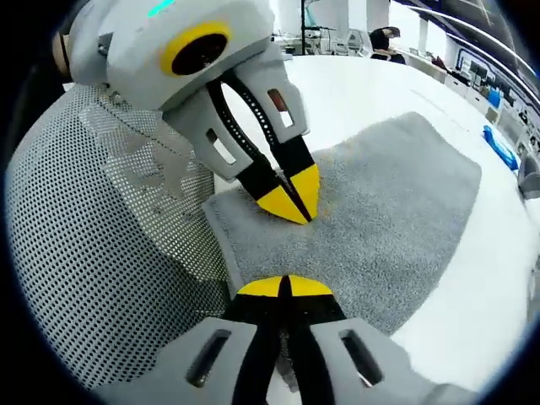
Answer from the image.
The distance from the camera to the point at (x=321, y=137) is 22.0 cm.
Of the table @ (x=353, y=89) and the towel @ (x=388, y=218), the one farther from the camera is the table.
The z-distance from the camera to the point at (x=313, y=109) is 27.1 cm.
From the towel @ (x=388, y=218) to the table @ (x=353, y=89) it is 34.0 cm.
